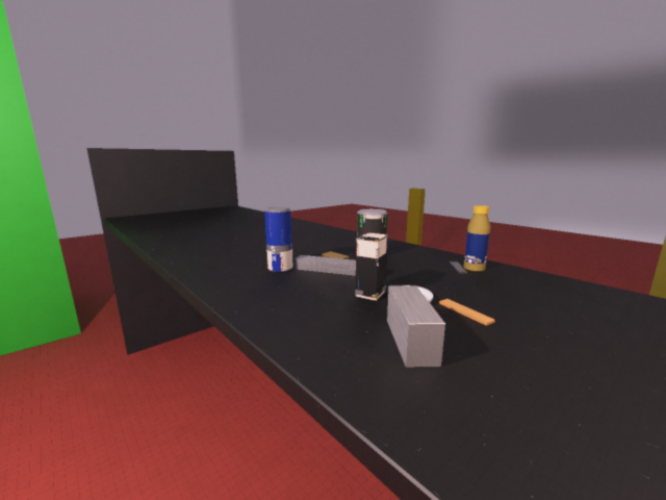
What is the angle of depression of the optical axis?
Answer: 15 deg
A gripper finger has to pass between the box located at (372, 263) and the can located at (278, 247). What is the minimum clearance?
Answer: 18 centimeters
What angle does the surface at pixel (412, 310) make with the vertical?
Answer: 90 deg
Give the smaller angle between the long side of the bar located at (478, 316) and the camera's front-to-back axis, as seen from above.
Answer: 30 deg
